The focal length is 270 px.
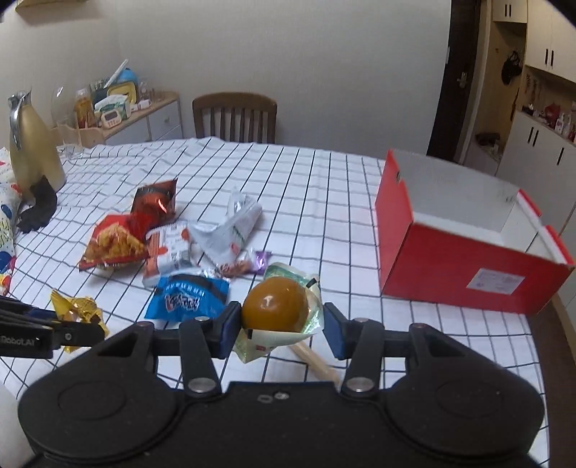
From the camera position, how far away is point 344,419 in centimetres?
4.6

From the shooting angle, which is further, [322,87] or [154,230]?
[322,87]

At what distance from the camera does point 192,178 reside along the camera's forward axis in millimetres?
457

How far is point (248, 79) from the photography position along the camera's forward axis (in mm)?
979

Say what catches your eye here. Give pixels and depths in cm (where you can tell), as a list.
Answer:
- clear wrapper (275, 306)
- gold jug (30, 151)
- black cloth (39, 207)
- red box (449, 266): 22.4 cm
- wooden chair (236, 115): 107.5 cm

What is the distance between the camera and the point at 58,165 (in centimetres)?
43.7

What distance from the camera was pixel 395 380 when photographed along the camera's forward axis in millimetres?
201

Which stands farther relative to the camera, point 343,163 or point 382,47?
point 382,47

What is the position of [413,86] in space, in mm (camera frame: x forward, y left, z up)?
(898, -559, 678)

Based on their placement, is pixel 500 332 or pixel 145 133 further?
pixel 145 133

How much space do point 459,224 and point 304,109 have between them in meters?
0.892

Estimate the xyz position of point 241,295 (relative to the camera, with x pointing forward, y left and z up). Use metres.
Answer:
(0.271, 0.043, -0.051)

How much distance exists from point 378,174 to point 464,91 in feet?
8.359

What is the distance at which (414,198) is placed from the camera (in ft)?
1.252

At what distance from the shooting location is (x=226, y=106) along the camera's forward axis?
1027 mm

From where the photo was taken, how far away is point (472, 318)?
245 millimetres

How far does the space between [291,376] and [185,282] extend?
125 mm

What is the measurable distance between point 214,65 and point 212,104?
0.183m
